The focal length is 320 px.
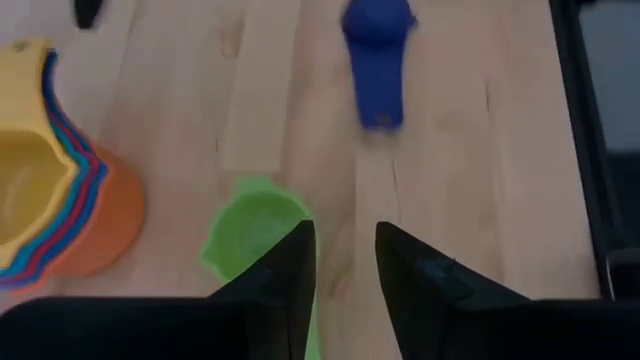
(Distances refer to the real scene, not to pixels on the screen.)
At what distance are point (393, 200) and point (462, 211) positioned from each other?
0.04 meters

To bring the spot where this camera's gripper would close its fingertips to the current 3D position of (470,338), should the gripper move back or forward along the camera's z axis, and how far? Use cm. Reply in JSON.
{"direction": "back", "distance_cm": 5.5}

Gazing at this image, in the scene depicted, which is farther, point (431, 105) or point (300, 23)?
point (300, 23)

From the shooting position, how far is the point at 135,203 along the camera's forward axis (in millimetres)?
193

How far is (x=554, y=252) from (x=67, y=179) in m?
0.27

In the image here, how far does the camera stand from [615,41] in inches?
9.39

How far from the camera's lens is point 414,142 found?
0.22 meters

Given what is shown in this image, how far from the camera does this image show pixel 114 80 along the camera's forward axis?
23.6 cm

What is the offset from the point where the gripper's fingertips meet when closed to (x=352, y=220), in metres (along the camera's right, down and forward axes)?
(0.009, 0.005, 0.097)

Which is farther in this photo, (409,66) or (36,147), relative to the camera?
(409,66)

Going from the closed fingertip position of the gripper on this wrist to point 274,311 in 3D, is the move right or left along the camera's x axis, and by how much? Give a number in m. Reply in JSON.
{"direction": "left", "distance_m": 0.017}

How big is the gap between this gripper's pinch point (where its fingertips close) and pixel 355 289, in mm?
97

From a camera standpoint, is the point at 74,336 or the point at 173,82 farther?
the point at 173,82

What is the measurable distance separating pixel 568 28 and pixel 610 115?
0.244 feet

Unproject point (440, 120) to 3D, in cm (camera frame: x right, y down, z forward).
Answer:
(8.2, -4.4, 22.5)

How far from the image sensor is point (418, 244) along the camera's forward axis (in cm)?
8.7

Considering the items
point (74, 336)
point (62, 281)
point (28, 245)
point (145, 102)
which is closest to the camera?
point (74, 336)

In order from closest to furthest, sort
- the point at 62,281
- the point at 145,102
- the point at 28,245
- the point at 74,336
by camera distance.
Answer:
1. the point at 74,336
2. the point at 28,245
3. the point at 62,281
4. the point at 145,102

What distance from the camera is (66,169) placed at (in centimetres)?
15.0

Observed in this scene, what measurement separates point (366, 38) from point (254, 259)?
174 mm

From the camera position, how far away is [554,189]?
0.21 meters

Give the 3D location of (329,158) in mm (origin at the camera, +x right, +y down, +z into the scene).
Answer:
(5, -17, 218)

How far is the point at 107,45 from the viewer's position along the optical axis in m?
0.24

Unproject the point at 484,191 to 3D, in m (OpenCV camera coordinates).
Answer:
(0.106, 0.005, 0.211)

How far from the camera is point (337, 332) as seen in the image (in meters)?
0.19

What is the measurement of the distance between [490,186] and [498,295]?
17.1 centimetres

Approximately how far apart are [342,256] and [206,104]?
0.466 feet
